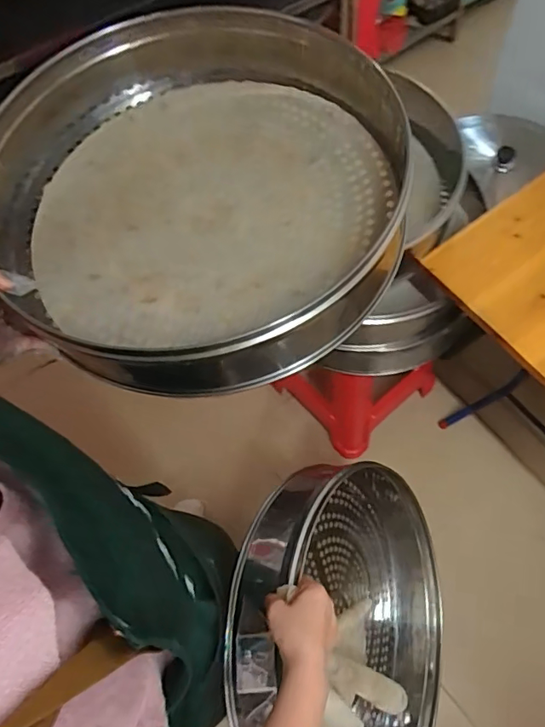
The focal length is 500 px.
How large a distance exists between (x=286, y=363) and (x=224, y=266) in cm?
16.9

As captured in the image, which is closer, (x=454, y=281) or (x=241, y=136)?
(x=241, y=136)

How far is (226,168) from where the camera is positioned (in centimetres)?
74.6

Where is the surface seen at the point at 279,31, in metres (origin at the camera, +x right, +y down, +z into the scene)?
(0.016, -0.442, 0.730)

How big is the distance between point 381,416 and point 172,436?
0.629 metres

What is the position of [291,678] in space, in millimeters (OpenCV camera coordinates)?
(18, 296, 449)

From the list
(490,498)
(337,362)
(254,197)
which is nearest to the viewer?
(254,197)

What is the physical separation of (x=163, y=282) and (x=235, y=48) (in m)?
0.370

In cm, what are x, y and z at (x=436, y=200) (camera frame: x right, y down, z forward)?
(33.3, -32.4, 101.5)

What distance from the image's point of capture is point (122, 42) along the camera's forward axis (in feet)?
2.527

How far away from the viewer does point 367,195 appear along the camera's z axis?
27.32 inches

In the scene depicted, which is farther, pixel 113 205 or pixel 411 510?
pixel 411 510

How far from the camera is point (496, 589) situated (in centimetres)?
129.4

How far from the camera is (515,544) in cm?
134.8

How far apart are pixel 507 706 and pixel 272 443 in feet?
3.068

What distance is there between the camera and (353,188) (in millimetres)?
701

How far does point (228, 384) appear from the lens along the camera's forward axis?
584 millimetres

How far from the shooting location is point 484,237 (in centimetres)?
92.9

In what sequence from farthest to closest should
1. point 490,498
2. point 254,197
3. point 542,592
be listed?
point 490,498 > point 542,592 > point 254,197

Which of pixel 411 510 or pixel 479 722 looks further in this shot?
pixel 479 722

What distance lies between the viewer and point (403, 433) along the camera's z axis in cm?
158.8

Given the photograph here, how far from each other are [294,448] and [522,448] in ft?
2.303

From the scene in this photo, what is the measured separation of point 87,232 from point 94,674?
60.6 cm
